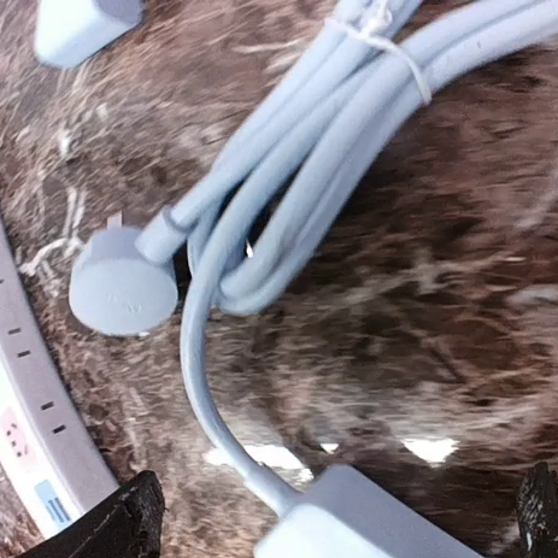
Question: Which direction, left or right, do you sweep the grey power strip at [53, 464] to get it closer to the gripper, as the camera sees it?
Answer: Right.

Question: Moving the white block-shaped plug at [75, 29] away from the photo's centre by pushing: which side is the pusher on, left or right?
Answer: Right.

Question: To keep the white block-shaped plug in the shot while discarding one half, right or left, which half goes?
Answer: Right.

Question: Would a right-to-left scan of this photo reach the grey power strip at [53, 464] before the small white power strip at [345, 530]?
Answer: No.

